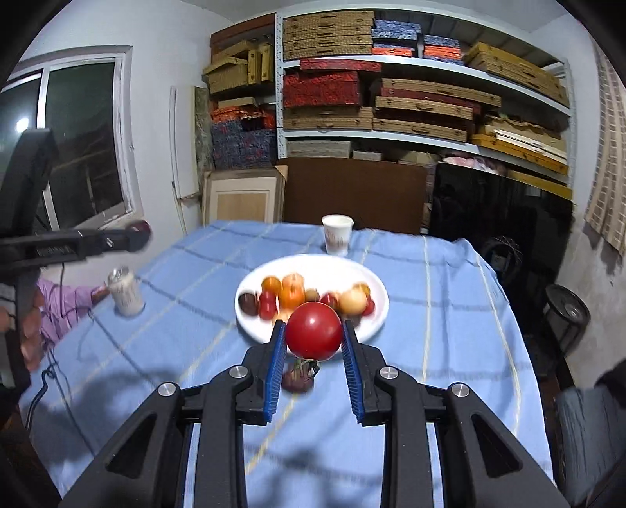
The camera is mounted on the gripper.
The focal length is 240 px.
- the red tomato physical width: 29 millimeters
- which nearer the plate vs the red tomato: The red tomato
